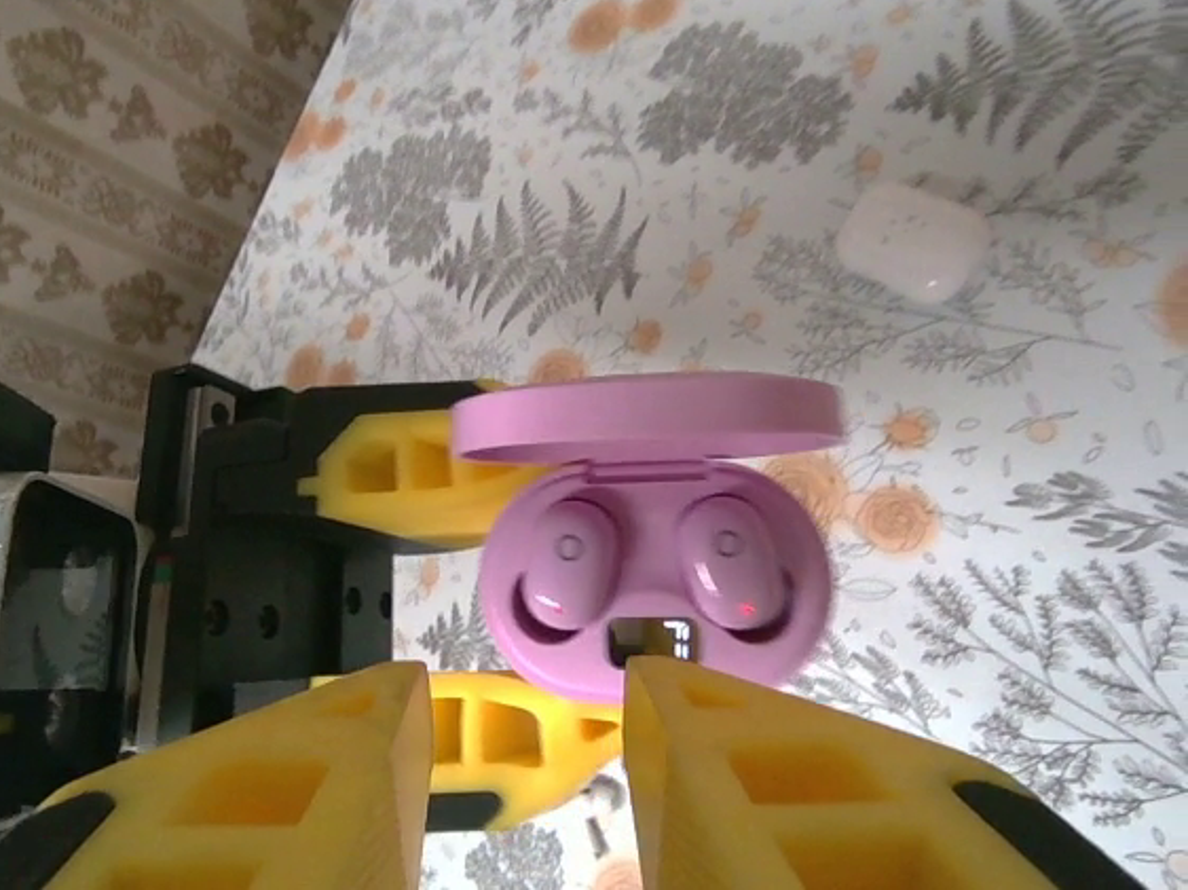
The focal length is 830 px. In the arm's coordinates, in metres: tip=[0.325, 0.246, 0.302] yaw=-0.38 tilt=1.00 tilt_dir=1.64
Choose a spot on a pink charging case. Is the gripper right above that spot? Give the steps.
Pink charging case: pixel (654, 546)
Going straight down, the gripper lands at: (949, 724)
Gap right in the picture ≈ -0.003 m
Gap up in the picture ≈ 0.026 m
Picture right, in the arm's axes = (cos(yaw), sin(yaw)) = (cos(-0.38), sin(-0.38)) = (0.929, -0.371)
Picture up, in the arm's axes = (-sin(yaw), cos(yaw)) = (0.371, 0.929)
Move = gap right × picture right + gap up × picture up = -0.003 × (0.929, -0.371) + 0.026 × (0.371, 0.929) = (0.007, 0.025) m
Goal = tip + move = (0.325, 0.246) + (0.007, 0.025) = (0.332, 0.271) m
Length of the move = √(0.007² + 0.025²) = 0.026 m
Lined up (within 0.02 m)? 0.026 ≥ 0.02, so no
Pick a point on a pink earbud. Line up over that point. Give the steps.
Pink earbud: pixel (734, 578)
Going straight down, the gripper lands at: (949, 724)
Gap right in the picture ≈ 0.010 m, after correcting for the viewing angle (in raw pixels, the point is left of the landing spot)
Gap up in the picture ≈ 0.019 m
Picture right, in the arm's axes = (cos(yaw), sin(yaw)) = (cos(-0.38), sin(-0.38)) = (0.929, -0.371)
Picture up, in the arm's axes = (-sin(yaw), cos(yaw)) = (0.371, 0.929)
Move = gap right × picture right + gap up × picture up = 0.010 × (0.929, -0.371) + 0.019 × (0.371, 0.929) = (0.016, 0.014) m
Goal = tip + move = (0.325, 0.246) + (0.016, 0.014) = (0.341, 0.260) m
Length of the move = √(0.016² + 0.014²) = 0.021 m
Lined up already (within 0.02 m)? 0.021 ≥ 0.02, so no
